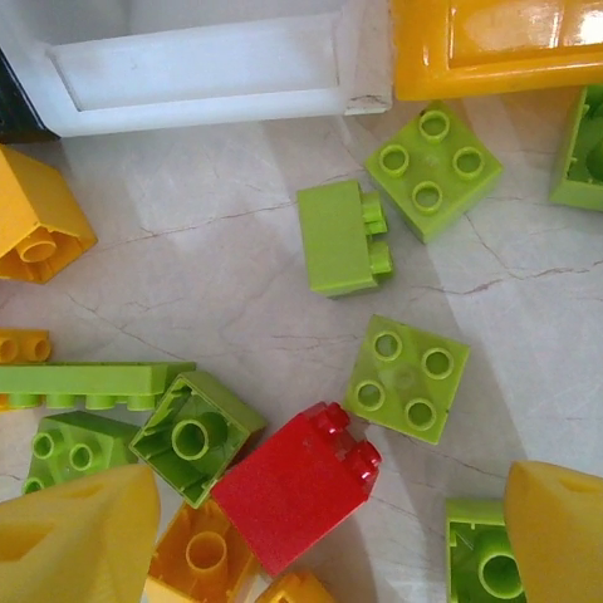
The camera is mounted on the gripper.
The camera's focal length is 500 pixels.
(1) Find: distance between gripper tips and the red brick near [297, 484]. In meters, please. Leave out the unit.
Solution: 0.054
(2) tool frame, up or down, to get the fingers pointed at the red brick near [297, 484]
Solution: down
